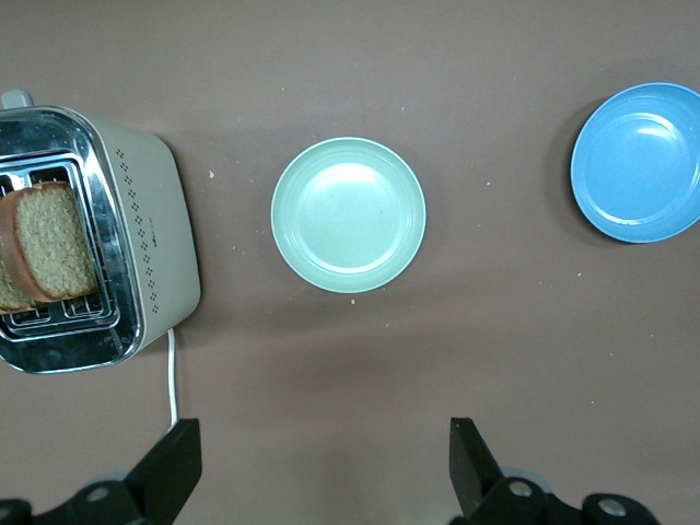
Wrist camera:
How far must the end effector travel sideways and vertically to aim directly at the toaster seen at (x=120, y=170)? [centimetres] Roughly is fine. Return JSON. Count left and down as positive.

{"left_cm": 22, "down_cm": -13}

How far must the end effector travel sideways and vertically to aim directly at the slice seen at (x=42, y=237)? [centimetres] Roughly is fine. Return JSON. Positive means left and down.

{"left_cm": 26, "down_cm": -7}

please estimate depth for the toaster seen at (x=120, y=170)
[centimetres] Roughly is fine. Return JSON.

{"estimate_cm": 41}

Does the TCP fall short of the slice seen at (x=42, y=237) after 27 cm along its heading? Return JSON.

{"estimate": false}

